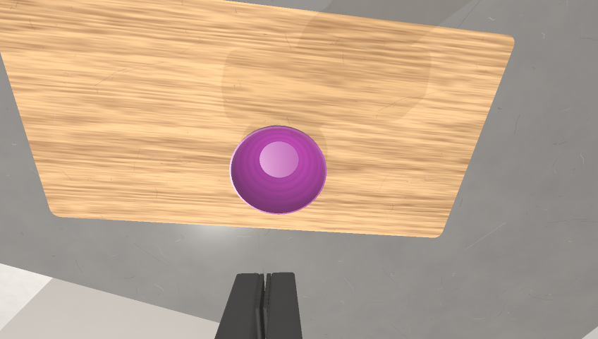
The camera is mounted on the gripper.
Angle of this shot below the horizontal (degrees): 65
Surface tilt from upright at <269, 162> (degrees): 90
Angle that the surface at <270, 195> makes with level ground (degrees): 51
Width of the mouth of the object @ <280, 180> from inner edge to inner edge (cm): 8.0
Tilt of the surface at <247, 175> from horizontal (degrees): 47
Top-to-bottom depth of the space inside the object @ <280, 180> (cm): 3.0
